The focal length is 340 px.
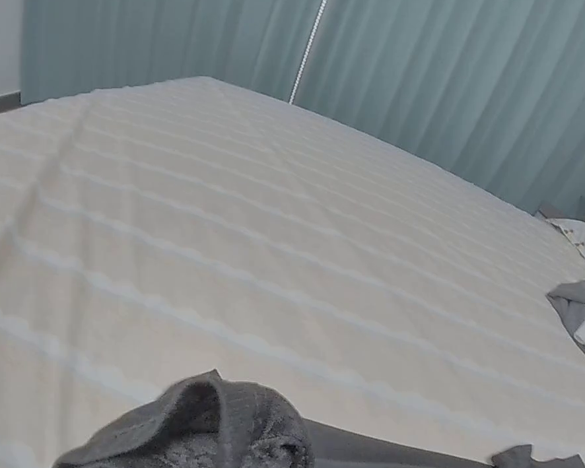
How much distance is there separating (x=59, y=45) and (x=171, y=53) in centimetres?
71.2

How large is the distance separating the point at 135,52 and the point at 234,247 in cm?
163.7

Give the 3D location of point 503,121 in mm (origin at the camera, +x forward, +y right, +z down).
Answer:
(1375, 915, -528)

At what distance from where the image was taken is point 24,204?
0.312 meters

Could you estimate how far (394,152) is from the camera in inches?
44.65

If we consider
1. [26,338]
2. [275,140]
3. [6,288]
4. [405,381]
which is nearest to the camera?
[26,338]

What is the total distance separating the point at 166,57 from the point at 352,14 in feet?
2.778

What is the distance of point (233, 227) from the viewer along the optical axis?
15.54 inches

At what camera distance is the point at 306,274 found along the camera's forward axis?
361 mm

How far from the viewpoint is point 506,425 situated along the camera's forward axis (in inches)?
10.29

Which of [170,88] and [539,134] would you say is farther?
[539,134]

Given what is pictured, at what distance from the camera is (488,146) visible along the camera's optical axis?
56.51 inches

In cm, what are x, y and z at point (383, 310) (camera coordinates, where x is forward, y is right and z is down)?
(35.0, 9.8, 7.9)

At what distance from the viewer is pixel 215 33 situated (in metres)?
1.436

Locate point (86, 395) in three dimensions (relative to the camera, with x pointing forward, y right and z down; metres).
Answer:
(0.177, -0.131, 0.095)

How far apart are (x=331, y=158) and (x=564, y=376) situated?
60.9cm

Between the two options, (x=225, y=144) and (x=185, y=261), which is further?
(x=225, y=144)

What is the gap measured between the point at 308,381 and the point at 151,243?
199 millimetres

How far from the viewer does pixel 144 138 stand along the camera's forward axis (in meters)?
0.553

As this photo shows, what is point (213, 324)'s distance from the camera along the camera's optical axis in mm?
262

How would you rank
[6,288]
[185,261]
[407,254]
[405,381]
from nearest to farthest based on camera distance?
[6,288] → [405,381] → [185,261] → [407,254]

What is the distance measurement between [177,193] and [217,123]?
36.6 centimetres

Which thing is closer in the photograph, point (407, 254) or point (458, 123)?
point (407, 254)
